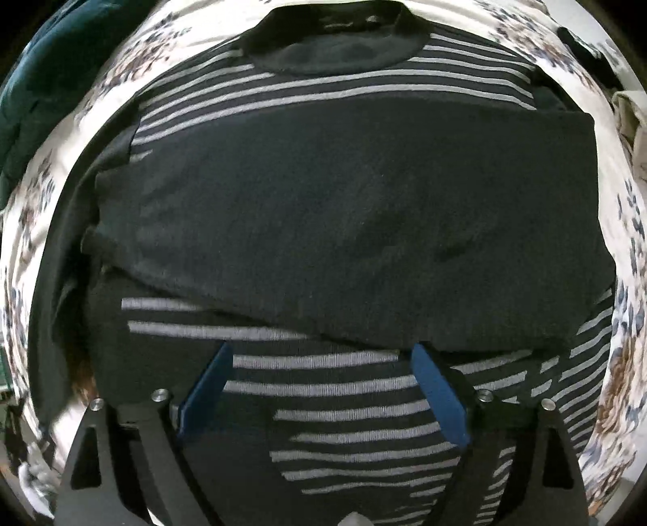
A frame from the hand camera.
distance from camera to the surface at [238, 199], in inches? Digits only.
6.2

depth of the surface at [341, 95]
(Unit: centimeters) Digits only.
15.5

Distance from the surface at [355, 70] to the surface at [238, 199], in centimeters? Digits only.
14.8

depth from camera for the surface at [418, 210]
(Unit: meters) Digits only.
0.143

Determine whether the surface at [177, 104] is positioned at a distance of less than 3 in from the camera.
no

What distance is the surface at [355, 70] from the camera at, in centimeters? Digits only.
15.5

